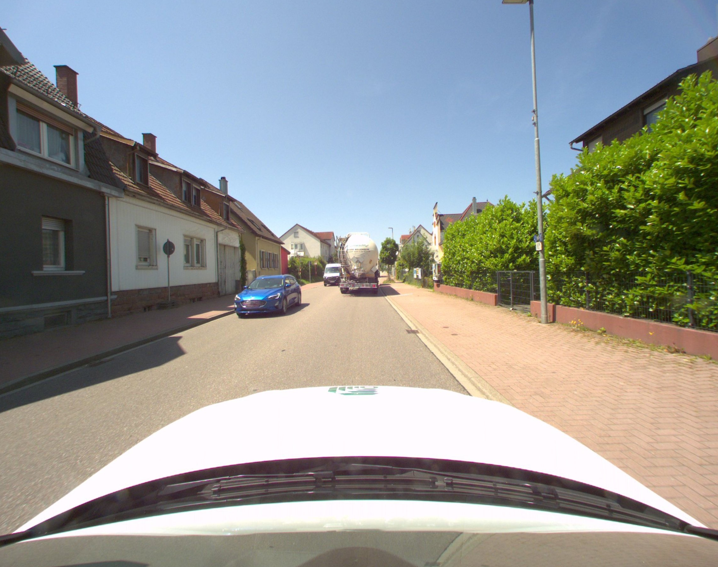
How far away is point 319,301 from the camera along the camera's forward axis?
51.8 ft

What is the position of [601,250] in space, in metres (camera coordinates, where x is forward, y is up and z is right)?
(6.26, 0.65, 4.81)

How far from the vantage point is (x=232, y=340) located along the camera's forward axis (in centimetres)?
715

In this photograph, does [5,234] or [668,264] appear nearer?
[668,264]

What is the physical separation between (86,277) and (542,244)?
13272mm

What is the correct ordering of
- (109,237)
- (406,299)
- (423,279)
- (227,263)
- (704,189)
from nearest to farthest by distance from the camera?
(704,189) < (109,237) < (406,299) < (227,263) < (423,279)

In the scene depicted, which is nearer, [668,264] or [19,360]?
[668,264]

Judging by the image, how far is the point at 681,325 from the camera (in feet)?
16.3

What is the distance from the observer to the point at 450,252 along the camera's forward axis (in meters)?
16.4

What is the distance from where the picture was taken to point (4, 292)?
23.3 feet

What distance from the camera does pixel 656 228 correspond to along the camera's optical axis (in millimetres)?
5141

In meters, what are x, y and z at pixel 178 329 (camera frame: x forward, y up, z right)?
(8.70, -1.30, -5.18)

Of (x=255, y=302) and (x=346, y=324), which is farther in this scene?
(x=255, y=302)

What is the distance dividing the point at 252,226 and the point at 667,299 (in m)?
26.5

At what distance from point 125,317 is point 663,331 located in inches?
564

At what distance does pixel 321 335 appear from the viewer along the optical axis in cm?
752

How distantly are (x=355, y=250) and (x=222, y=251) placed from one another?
9214 mm

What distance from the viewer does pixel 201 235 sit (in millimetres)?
16711

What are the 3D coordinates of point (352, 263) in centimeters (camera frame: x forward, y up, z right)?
(1824, 119, -44)

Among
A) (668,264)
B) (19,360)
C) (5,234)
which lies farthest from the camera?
(5,234)

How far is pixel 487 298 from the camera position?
1211 cm

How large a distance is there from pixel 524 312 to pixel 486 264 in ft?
10.00

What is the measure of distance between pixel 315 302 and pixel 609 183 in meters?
12.0
